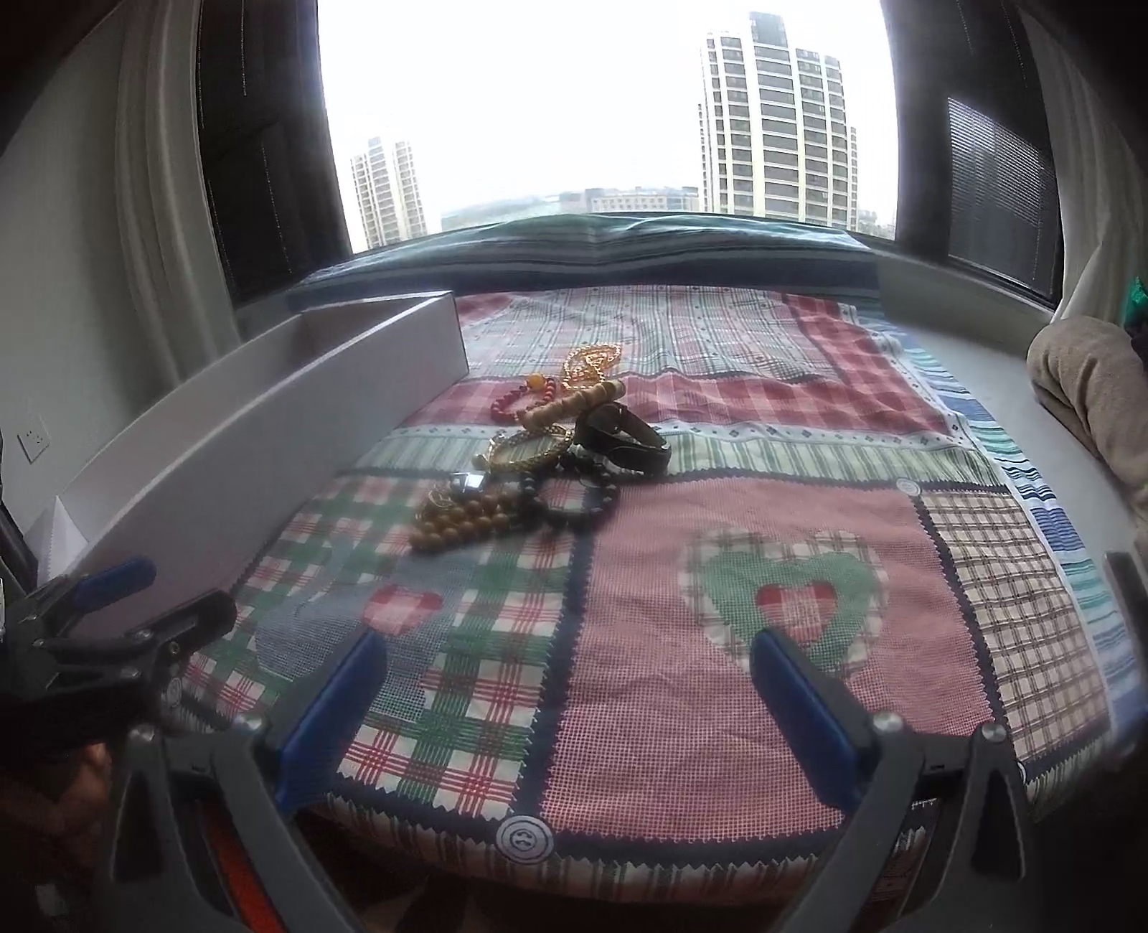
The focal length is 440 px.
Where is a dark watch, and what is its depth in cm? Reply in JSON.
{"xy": [611, 432], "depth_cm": 32.2}
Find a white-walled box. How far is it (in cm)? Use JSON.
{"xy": [193, 487], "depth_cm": 22.5}
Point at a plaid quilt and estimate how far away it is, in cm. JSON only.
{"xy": [567, 727], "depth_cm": 17.4}
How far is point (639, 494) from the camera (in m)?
0.288
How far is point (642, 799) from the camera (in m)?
0.143
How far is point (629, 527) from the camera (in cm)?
26.4
